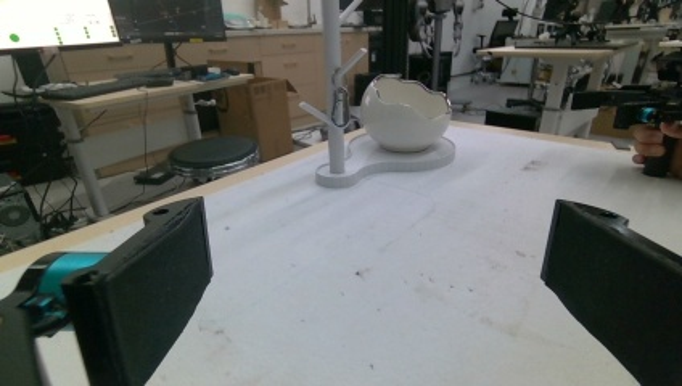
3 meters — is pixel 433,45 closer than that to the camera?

no

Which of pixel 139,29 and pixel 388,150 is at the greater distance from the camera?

pixel 139,29

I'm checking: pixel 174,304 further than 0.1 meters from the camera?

no

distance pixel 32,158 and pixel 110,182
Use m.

0.39 meters

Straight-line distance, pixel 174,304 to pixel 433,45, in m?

4.20 meters

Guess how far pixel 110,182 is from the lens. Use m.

2.16 meters

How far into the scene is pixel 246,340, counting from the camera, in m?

0.23 meters

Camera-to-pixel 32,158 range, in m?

1.98 meters

